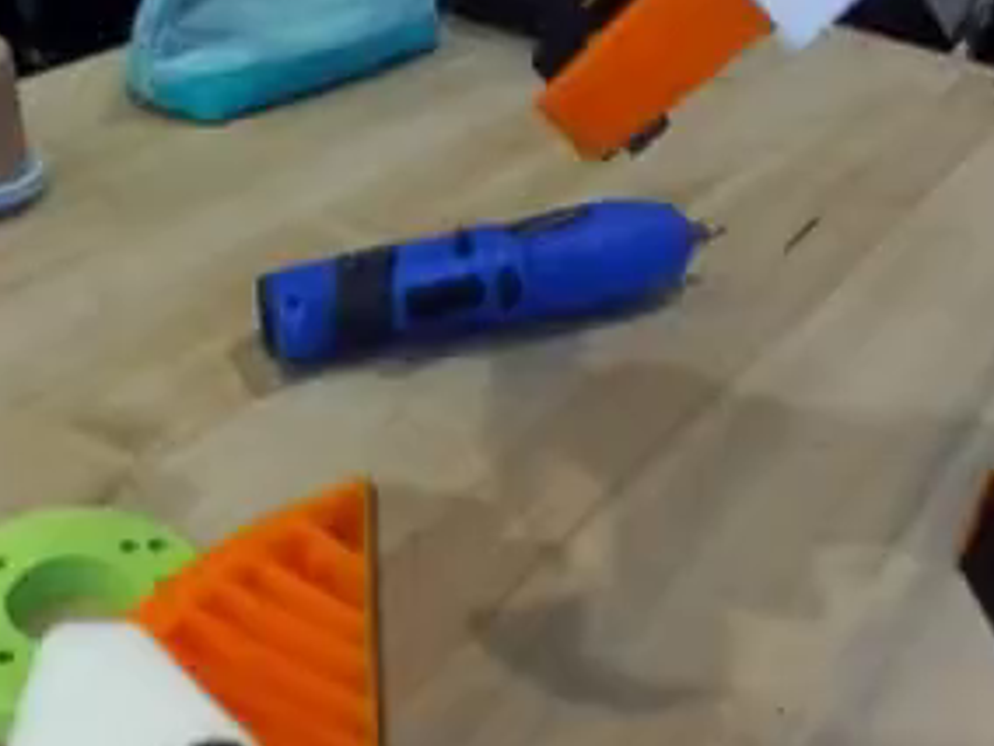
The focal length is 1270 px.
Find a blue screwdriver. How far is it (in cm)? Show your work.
Pixel: (568, 264)
Opposite edges: (478, 229), (498, 329)
Apparent span = √((498 - 478)² + (329 - 229)²) = 102 px
True span ≈ 4.2 cm
Depth = focal length · true span / apparent span = 1270 · 4.2 / 102 = 52.3 cm
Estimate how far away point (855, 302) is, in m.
0.594
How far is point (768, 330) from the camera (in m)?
0.571
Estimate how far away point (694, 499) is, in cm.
47.0
